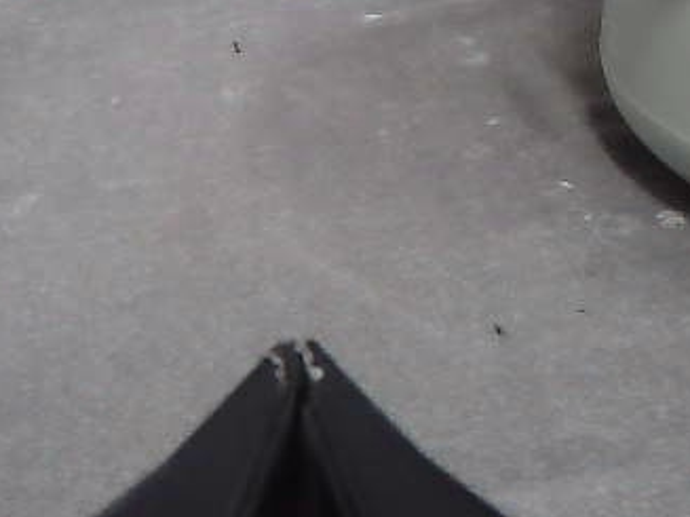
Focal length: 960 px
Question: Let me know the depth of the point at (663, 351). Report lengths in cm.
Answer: approximately 30.7 centimetres

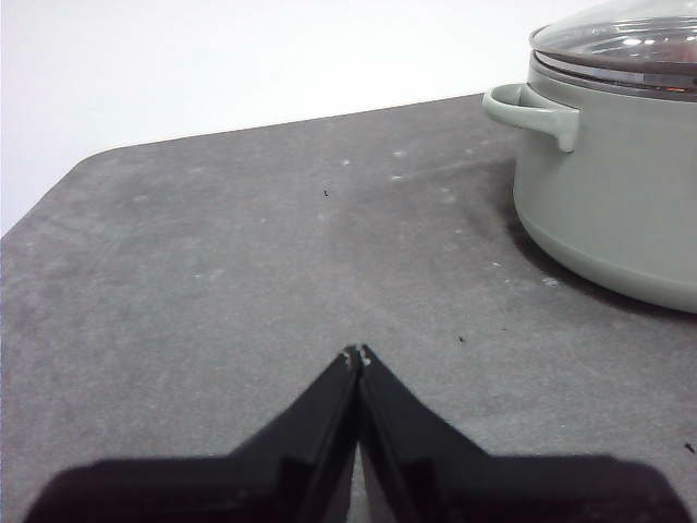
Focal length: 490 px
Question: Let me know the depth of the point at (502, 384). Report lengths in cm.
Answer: approximately 28.0 centimetres

